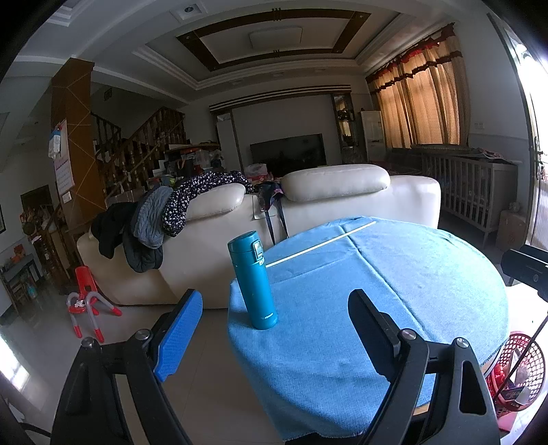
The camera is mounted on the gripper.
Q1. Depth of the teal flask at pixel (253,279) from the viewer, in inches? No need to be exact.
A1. 15 in

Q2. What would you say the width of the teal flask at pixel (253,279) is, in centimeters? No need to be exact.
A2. 6 cm

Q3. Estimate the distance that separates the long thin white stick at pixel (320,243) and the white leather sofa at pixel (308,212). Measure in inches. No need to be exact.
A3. 8 in

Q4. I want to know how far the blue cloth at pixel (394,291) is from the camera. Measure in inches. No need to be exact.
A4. 18 in

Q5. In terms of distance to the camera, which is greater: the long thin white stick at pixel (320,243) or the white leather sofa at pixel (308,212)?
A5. The white leather sofa

